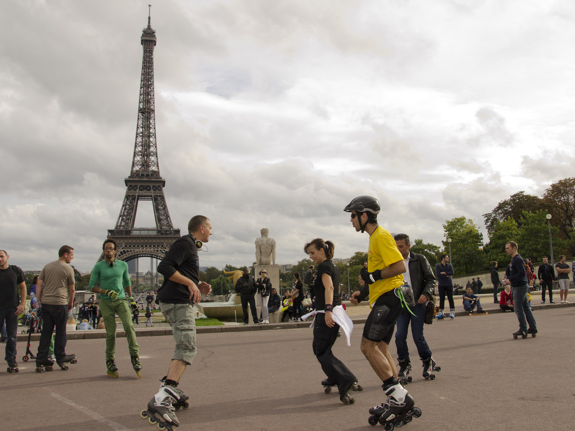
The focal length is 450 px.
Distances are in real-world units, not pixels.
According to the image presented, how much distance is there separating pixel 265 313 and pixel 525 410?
10206 millimetres

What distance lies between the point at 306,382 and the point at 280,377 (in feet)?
1.54

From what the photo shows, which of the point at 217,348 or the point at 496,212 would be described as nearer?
the point at 217,348

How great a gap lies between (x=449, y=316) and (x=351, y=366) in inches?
326

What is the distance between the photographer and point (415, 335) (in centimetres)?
545

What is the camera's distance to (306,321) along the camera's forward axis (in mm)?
13643

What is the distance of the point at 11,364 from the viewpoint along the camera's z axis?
22.2 feet

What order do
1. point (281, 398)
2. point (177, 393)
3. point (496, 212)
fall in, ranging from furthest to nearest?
point (496, 212)
point (281, 398)
point (177, 393)

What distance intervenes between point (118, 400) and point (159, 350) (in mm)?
4226

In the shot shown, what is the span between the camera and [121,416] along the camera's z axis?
418cm

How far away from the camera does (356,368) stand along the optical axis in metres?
6.28

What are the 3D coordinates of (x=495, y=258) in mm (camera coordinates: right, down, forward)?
(24746, 5121, 54356)

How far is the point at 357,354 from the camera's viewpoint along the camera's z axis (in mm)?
7550

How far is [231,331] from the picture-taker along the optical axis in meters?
12.5

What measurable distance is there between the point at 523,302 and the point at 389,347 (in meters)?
2.69

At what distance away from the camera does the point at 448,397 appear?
180 inches

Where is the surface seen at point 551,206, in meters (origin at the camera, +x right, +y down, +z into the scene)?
(32.75, -1.13, 56.82)

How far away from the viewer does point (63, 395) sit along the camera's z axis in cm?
515

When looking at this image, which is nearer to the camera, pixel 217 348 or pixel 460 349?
pixel 460 349

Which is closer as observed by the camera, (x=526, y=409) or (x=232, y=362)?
(x=526, y=409)

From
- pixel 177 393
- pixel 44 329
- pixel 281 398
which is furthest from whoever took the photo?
pixel 44 329

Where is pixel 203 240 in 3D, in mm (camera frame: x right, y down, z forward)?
(-859, 258, 4632)

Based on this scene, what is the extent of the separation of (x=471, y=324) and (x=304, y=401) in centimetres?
823
